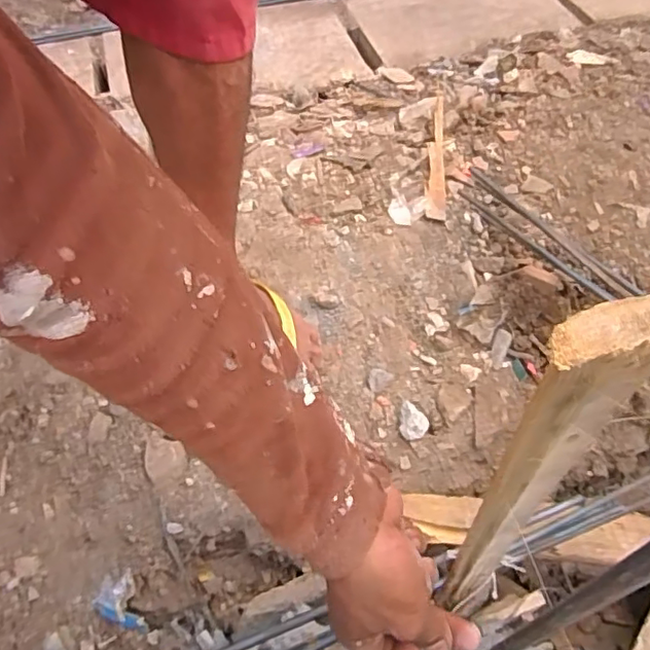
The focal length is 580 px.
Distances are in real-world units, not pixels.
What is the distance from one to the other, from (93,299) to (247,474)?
0.362 ft

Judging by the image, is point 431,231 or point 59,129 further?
point 431,231

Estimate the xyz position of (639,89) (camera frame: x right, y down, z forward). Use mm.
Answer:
(523, -392, 897)

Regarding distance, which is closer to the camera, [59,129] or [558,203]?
[59,129]

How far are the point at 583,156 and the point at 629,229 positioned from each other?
0.129 meters

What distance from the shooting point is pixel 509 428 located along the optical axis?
64.1 centimetres

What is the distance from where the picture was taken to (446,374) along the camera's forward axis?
0.676 m

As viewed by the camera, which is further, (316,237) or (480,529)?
(316,237)

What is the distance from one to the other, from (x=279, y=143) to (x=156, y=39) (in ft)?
1.689

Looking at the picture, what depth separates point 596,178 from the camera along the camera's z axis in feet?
2.510

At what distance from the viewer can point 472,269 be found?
0.725 meters

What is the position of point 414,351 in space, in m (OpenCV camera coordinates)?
(0.110, 0.028, 0.688)

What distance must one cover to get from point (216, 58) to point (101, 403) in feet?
1.276

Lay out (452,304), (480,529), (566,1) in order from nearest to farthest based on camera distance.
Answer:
(480,529) → (452,304) → (566,1)

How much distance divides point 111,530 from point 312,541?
39.6 cm

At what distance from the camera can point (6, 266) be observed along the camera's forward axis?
0.210 meters

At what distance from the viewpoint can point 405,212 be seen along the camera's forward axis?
75.1 cm

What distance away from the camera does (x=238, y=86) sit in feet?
1.503

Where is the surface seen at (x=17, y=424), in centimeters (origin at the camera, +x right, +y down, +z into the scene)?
(-31.9, 10.0, 66.0)

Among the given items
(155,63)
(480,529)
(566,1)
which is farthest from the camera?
(566,1)

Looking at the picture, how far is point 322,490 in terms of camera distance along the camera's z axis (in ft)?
0.987

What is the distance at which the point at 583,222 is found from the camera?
2.433 ft

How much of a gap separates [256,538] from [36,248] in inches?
18.36
